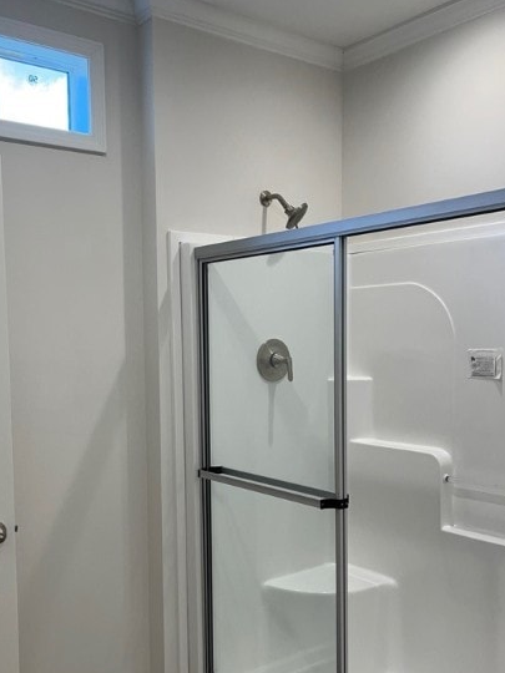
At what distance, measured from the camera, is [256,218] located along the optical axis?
299 cm

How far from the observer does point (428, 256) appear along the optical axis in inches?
114

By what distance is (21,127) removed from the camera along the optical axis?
2445 millimetres

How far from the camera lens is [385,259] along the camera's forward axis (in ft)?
10.0

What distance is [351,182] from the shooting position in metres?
3.30

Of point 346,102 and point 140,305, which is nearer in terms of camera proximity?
point 140,305

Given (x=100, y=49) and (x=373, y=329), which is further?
(x=373, y=329)

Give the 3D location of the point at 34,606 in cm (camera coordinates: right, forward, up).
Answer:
(-75, 244, -93)

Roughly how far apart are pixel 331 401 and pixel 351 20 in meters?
1.58

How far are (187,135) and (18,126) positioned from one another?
63 centimetres

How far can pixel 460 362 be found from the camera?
9.09ft

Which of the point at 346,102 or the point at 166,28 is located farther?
the point at 346,102

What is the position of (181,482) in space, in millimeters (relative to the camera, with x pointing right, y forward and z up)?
(-266, 2710, -549)

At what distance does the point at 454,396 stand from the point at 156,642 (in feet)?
4.79

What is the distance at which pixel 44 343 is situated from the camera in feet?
8.18

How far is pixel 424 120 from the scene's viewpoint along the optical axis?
9.79ft

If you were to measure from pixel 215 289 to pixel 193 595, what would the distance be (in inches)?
45.3

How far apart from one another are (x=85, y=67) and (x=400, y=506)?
2.05 meters

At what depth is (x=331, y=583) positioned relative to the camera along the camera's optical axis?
2.25 m

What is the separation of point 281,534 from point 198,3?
75.6 inches

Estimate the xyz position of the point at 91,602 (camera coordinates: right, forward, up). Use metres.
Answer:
(-0.58, 2.57, -0.96)
